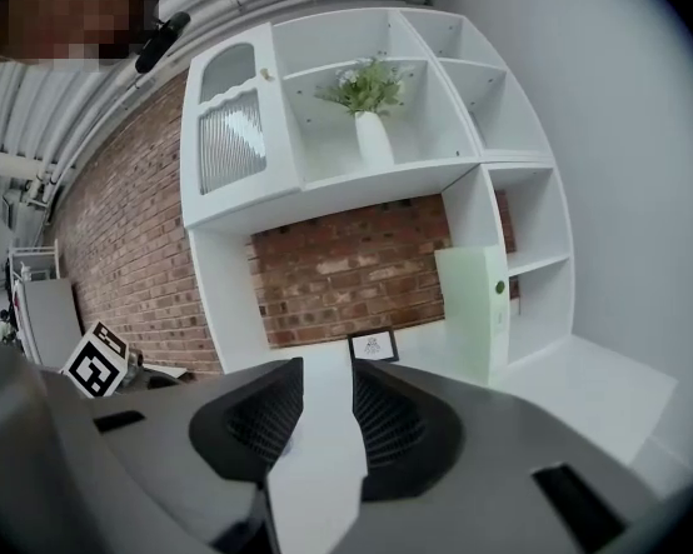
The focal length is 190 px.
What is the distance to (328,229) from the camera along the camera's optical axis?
678 mm

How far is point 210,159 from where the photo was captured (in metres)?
0.338

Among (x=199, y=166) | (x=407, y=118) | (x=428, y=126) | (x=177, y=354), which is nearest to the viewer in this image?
(x=199, y=166)

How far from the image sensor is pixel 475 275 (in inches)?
15.39

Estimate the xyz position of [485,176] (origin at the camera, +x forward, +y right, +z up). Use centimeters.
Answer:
(35.0, 32.2, 22.2)

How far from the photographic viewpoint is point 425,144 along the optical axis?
52.1 cm

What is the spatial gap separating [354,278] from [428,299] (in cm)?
29.8

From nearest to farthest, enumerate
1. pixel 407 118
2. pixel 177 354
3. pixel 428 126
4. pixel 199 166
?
pixel 199 166 → pixel 428 126 → pixel 407 118 → pixel 177 354

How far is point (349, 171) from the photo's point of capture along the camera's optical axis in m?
0.578

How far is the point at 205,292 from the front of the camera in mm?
386

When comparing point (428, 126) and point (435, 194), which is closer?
point (428, 126)

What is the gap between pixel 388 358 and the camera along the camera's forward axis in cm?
59.4

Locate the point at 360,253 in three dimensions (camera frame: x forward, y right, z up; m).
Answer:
(0.687, 0.053, 0.087)

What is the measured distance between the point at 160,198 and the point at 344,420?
1.256 metres

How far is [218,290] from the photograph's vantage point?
0.436 metres

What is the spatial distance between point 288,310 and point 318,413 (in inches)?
15.79

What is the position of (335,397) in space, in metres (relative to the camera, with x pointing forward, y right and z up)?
(0.476, -0.024, -0.335)

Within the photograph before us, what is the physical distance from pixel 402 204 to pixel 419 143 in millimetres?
228

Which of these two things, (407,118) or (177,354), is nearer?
(407,118)

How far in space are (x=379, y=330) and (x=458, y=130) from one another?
62.4 centimetres

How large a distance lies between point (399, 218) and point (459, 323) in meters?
0.408

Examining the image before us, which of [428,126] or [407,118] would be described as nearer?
[428,126]

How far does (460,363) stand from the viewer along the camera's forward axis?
50.0 centimetres
